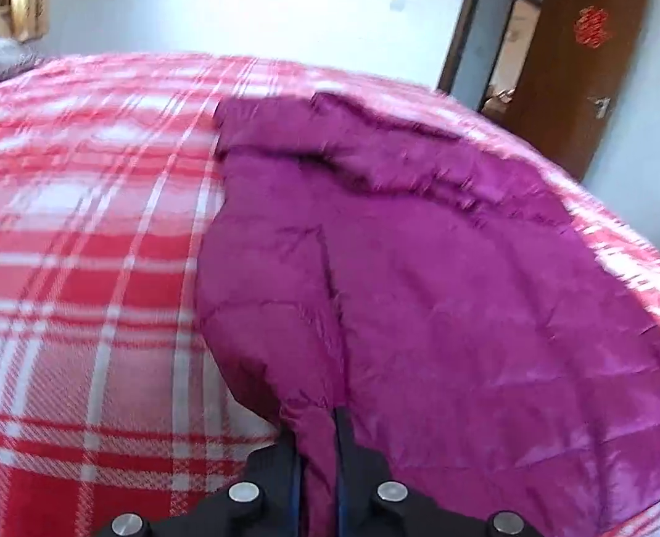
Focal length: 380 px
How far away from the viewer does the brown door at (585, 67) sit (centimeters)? About 153.2 centimeters from the camera.
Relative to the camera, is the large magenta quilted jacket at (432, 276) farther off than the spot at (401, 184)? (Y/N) N
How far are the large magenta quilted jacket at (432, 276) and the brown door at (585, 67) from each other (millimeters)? It's about 2222 millimeters.
